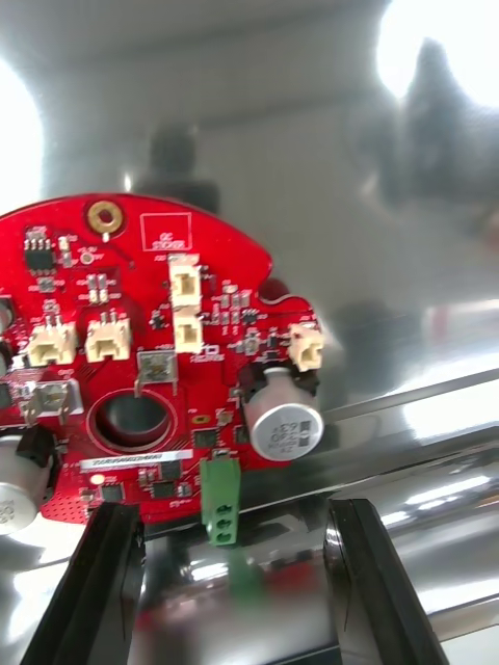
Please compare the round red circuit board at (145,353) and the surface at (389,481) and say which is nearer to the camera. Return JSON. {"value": "round red circuit board at (145,353)"}
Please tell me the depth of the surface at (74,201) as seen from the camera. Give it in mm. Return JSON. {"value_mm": 75}
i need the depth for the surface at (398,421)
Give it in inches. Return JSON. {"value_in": 4.7}
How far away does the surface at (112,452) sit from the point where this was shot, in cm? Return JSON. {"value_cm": 10.2}
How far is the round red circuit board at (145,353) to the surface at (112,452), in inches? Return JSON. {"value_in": 1.2}
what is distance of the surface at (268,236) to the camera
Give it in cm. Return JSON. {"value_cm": 10.0}
